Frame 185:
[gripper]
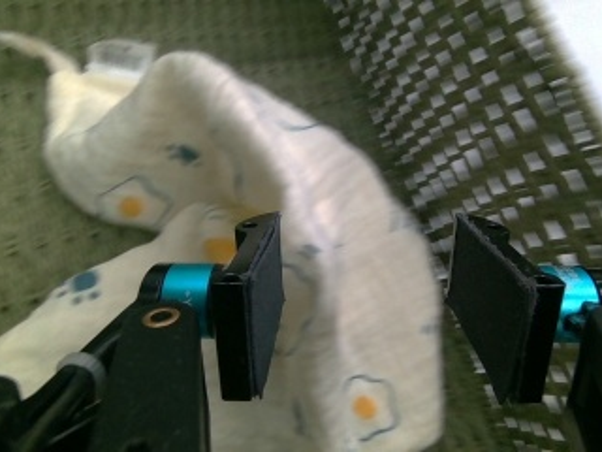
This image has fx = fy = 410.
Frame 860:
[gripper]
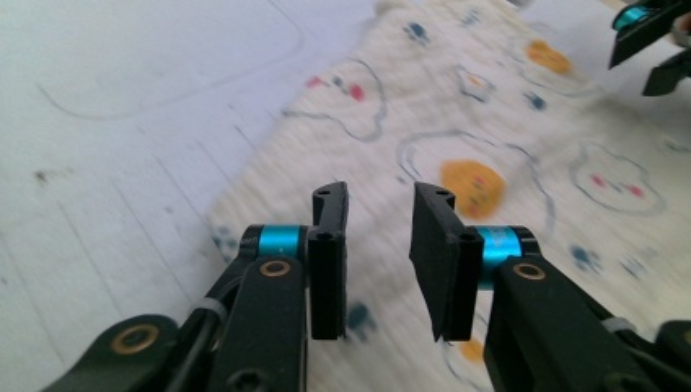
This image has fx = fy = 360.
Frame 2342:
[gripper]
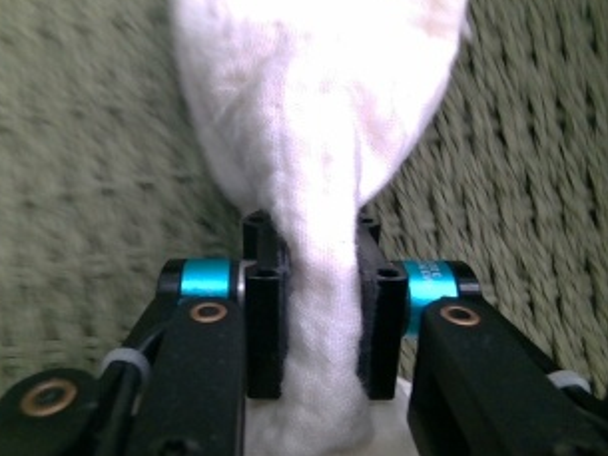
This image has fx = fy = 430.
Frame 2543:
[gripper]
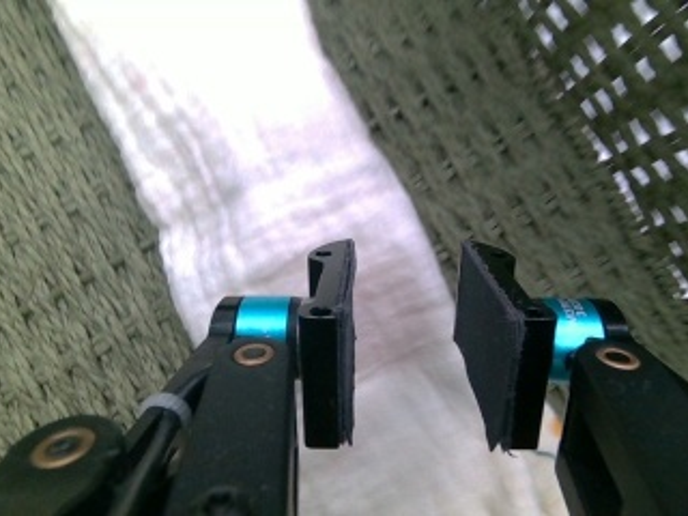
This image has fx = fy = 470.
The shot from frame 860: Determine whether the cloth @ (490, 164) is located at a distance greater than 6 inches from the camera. yes
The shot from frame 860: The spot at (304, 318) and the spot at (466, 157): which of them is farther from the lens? the spot at (466, 157)
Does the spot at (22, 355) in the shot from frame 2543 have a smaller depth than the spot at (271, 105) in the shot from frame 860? yes
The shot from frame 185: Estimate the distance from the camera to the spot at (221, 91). approx. 5.8 inches
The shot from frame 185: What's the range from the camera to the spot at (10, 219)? approx. 7.1 inches
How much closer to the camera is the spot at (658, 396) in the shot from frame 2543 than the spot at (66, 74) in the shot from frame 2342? 2.0 inches
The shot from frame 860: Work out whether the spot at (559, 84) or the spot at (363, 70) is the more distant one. the spot at (559, 84)
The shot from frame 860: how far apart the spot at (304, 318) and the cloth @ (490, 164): approx. 6.7 inches
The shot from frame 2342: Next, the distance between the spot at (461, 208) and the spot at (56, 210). approx. 4.4 inches
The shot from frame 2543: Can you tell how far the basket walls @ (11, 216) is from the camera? approx. 5.9 inches
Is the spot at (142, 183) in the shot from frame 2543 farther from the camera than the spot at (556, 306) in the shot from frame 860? yes
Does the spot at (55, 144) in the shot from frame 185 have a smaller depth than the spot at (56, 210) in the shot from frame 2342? no
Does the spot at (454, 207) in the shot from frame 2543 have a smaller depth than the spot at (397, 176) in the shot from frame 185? yes
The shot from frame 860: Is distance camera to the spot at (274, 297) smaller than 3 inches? yes
